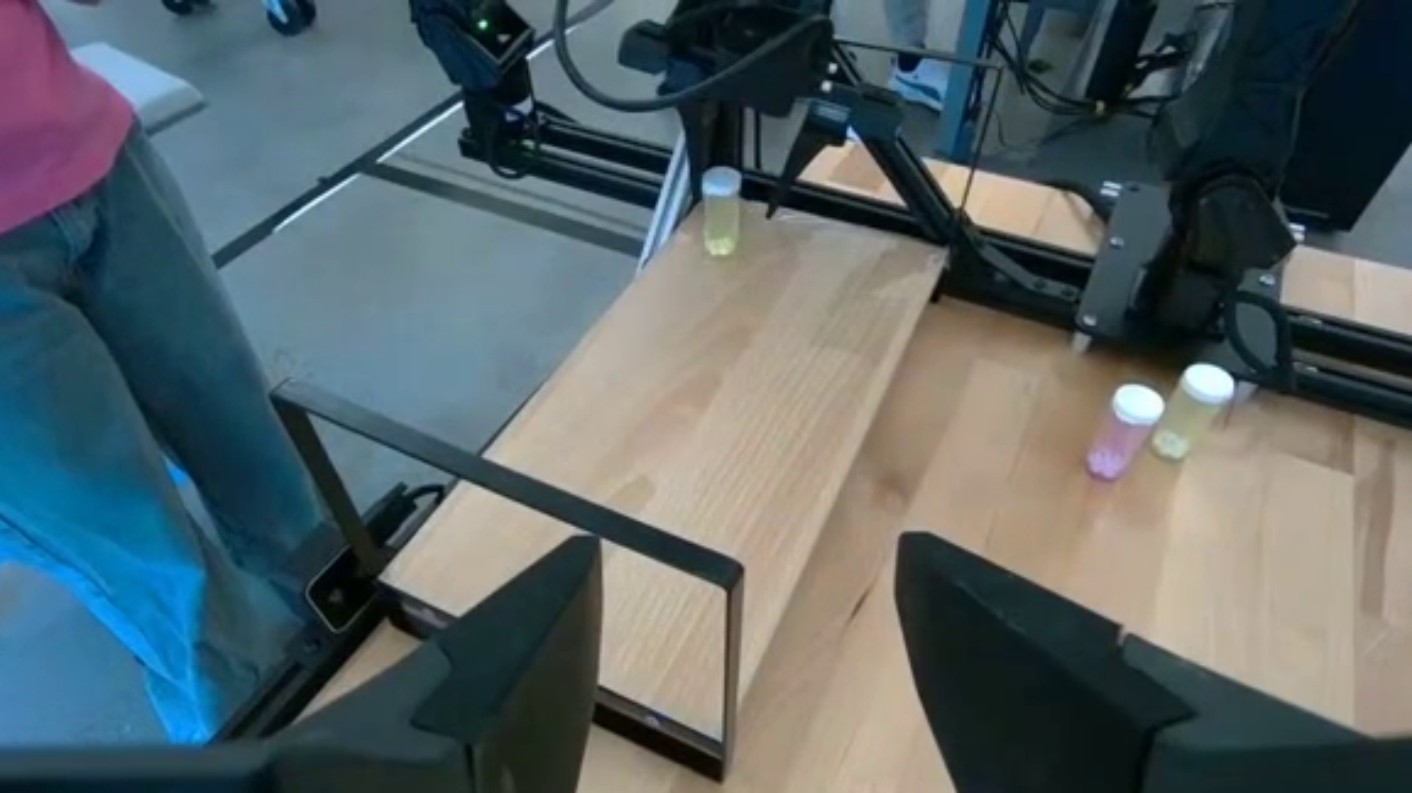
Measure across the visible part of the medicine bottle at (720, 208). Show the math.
Physical size ≈ 6.3 cm
Edge pixels: (720, 167), (720, 255)
Size in pixels = 255 - 167 = 88 px
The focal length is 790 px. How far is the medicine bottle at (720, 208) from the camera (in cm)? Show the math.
Distance from the camera = focal length × physical size / size in pixels = 790 × 6.3 / 88 = 56.6 cm
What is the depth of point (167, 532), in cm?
92.5
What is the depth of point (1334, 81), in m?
1.867
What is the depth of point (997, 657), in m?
0.083
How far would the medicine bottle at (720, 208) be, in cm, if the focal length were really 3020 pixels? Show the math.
Distance from the camera = focal length × physical size / size in pixels = 3020 × 6.3 / 88 = 216.2 cm
